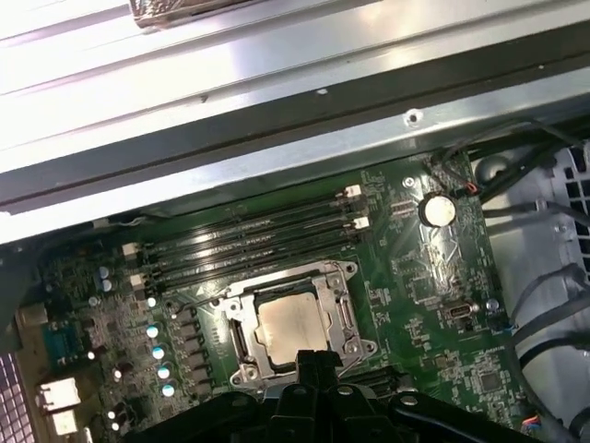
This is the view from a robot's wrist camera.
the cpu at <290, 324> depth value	24.5 centimeters
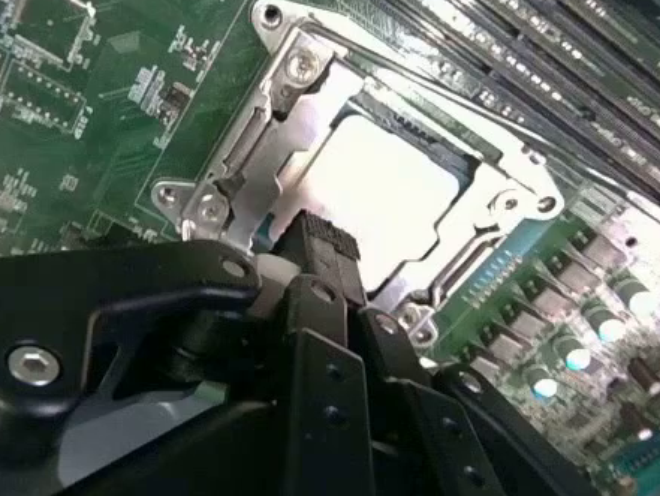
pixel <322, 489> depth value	6.9 centimeters
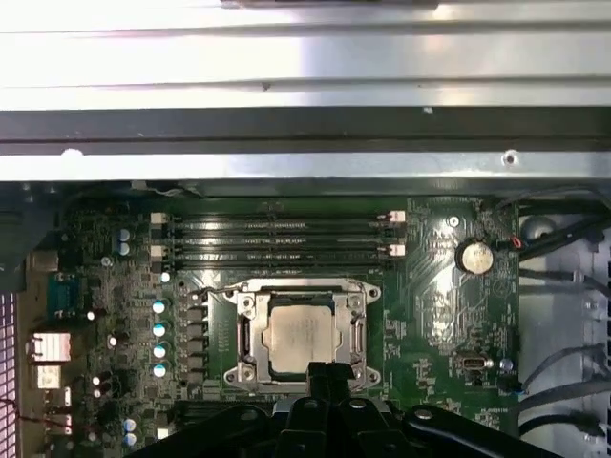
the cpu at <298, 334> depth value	24.5 centimeters
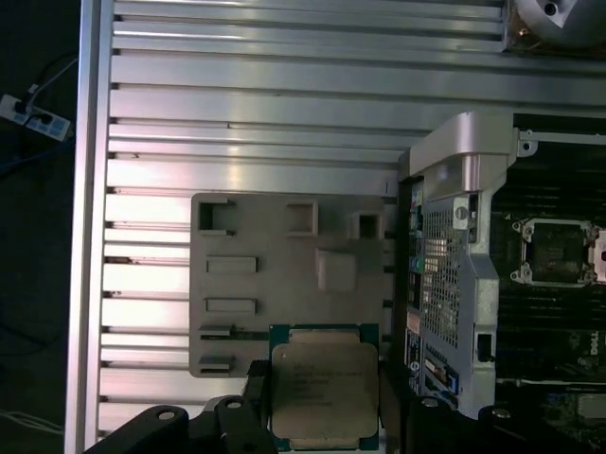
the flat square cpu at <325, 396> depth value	14.9 centimeters
